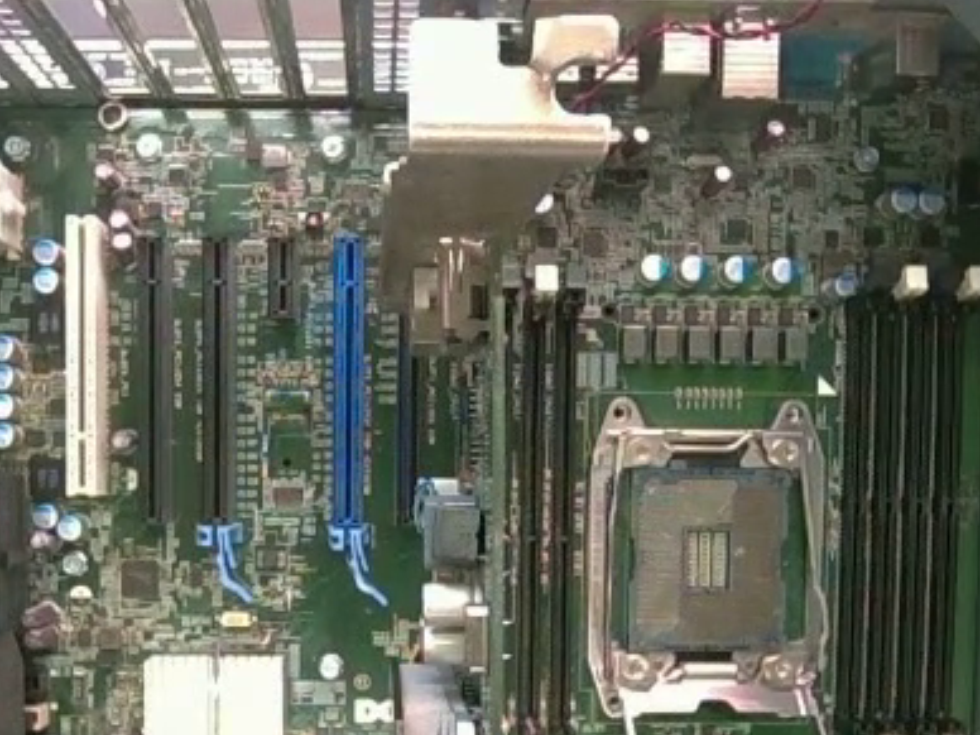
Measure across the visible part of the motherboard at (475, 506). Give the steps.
True span: about 30.2 cm
Opposite edges: (36, 506), (976, 506)
Span in pixels = 976 - 36 = 940 px
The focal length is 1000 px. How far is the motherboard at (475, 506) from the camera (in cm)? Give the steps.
Depth = focal length * true span / span in pixels = 1000 * 30.2 / 940 = 32.1 cm
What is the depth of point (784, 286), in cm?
31.7
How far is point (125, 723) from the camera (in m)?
0.321
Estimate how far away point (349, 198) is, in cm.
31.5
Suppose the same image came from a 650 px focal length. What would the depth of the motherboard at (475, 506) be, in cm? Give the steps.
Depth = focal length * true span / span in pixels = 650 * 30.2 / 940 = 20.9 cm
